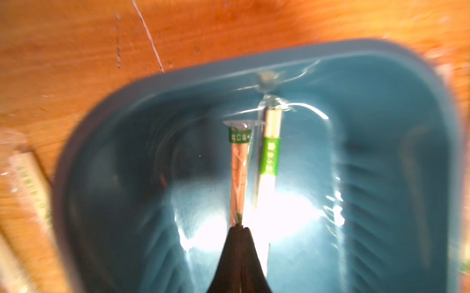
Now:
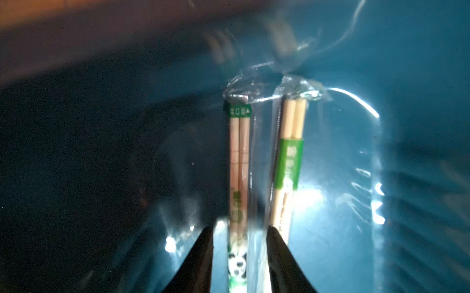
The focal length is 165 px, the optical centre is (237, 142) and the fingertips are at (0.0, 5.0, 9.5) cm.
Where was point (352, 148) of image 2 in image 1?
[315, 146]
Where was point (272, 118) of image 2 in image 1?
[258, 123]
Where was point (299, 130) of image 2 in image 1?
[276, 131]
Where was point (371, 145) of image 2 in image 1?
[329, 145]
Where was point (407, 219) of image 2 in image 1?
[355, 199]
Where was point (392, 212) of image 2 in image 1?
[346, 195]
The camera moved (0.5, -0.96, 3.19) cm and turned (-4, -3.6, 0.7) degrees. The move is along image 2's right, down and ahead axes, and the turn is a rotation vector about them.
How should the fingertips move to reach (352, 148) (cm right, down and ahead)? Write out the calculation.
Same point in image 1: (315, 146)
Lens distortion: small
With the camera's turn undone = (315, 146) rotated by (4, 3.6, -0.7) degrees = (328, 133)
Parallax in x = 328 - 352 = -24 px
Pixels from centre = 328 - 237 = 91 px
Depth = (focal length * move right - pixels from centre * move ahead) / parallax = (165 * 0.5 - 91 * 3.19) / (-24) = (82.5 - 290.29) / (-24) = -207.79 / (-24) = 8.7 cm
Right of the camera = (x - centre x) * depth / focal length = (352 - 237) * 8.7 / 165 = 6.1 cm
Down from the camera = (y - centre y) * depth / focal length = (148 - 142) * 8.7 / 165 = 0.3 cm
From the fingertips = (right, down, depth) - fingertips = (6.1, 0.3, 8.7) - (0.0, 5.0, 9.5) = (6.1, -4.7, -0.8) cm
Between the fingers? no
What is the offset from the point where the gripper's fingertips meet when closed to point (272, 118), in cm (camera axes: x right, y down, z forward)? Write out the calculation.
Same point in image 1: (258, 123)
Lens distortion: small
With the camera's turn undone = (258, 123) rotated by (4, 3.6, -0.7) degrees = (269, 111)
Parallax in y = 111 - 118 = -7 px, too small to triangulate
Depth by eye ~ 8.2 cm
Right of the camera = (x - centre x) * depth / focal length = (272 - 237) * 8.2 / 165 = 1.7 cm
Down from the camera = (y - centre y) * depth / focal length = (118 - 142) * 8.2 / 165 = -1.2 cm
From the fingertips = (right, down, depth) - fingertips = (1.7, -1.2, 8.2) - (0.0, 5.0, 9.5) = (1.7, -6.2, -1.3) cm
Between the fingers? no
